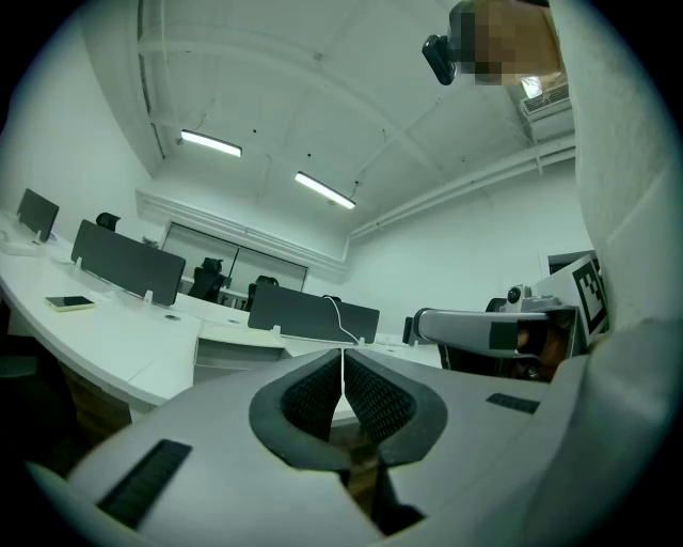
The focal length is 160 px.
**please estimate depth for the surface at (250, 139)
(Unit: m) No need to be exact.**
2.22 metres

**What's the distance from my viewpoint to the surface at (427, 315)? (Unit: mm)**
114 millimetres

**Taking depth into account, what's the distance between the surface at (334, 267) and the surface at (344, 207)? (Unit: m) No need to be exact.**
1.52 metres

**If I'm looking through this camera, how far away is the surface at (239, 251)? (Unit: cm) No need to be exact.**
338 centimetres

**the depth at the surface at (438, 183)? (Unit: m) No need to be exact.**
2.44 metres

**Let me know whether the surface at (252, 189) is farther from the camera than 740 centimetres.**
no

